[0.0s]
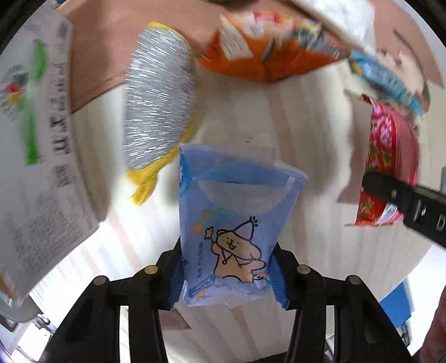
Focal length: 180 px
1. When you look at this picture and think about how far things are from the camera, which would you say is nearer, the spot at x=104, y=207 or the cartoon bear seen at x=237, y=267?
the cartoon bear seen at x=237, y=267
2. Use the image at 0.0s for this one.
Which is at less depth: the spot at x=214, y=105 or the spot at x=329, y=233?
the spot at x=214, y=105
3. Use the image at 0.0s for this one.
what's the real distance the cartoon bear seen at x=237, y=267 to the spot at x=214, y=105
10.3cm
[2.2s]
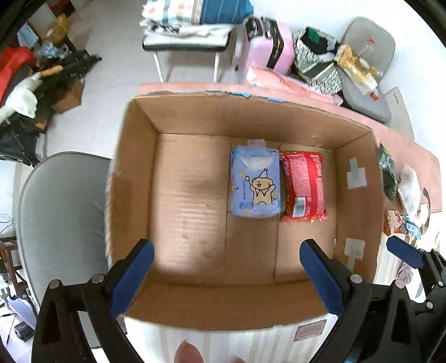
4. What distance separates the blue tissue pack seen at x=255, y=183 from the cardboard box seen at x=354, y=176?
16.9cm
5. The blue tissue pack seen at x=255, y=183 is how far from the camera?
24.8cm
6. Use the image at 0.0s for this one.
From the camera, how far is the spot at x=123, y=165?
12.1cm
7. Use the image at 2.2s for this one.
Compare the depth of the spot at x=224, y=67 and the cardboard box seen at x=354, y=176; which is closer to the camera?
the cardboard box seen at x=354, y=176
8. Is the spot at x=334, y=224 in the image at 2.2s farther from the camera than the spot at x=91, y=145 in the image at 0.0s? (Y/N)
Y
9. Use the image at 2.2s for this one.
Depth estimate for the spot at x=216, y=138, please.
27.5cm
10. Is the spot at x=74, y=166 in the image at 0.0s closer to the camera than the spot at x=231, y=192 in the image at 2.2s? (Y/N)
Y
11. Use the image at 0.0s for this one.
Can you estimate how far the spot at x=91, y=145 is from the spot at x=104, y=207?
5.1cm
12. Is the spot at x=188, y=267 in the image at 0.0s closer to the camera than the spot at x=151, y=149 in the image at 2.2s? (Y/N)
Y
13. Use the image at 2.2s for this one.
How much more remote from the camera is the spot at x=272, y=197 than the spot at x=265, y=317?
8.6cm
